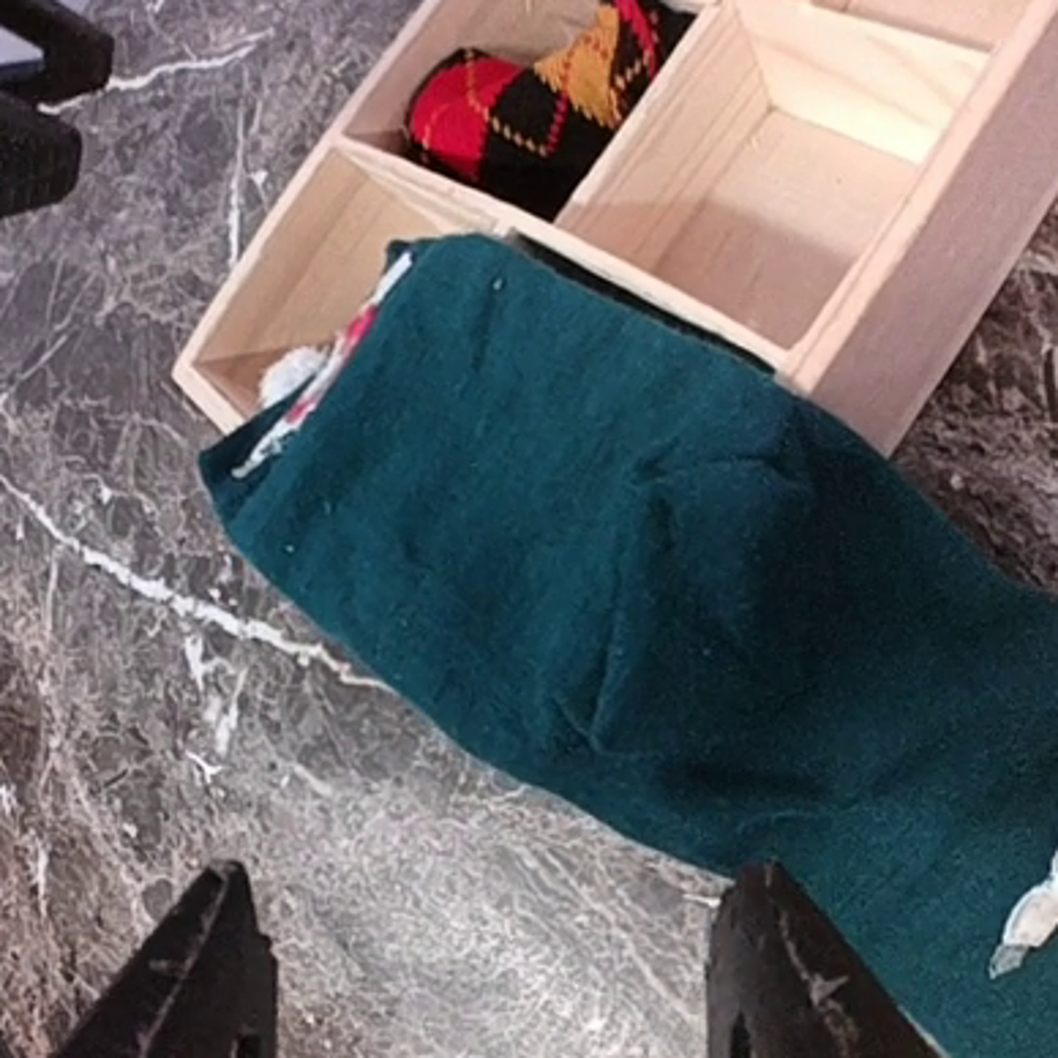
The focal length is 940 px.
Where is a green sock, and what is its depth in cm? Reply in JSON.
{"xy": [732, 617], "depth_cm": 14.1}
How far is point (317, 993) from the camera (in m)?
0.243
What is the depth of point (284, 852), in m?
0.259
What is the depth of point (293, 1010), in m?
0.246
